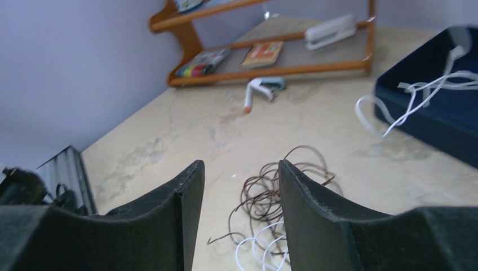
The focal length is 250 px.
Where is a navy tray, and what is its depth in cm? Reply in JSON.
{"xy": [442, 124], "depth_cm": 28.3}
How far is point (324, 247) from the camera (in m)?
0.068
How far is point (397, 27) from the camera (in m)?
0.521
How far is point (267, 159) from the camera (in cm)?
39.9
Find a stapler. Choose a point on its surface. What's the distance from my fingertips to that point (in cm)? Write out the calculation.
Where the fingertips would meet: at (240, 164), depth ~ 15.0 cm
Stapler: at (329, 32), depth ~ 51.1 cm
Ahead = object depth - fingertip depth = 51.1 - 15.0 = 36.1 cm
Right of the fingertips ~ 18.2 cm
Down from the fingertips ~ -24.0 cm
Distance = sqrt(ahead**2 + right**2 + down**2) = sqrt(36.1**2 + 18.2**2 + (-24.0)**2) = 47.0 cm
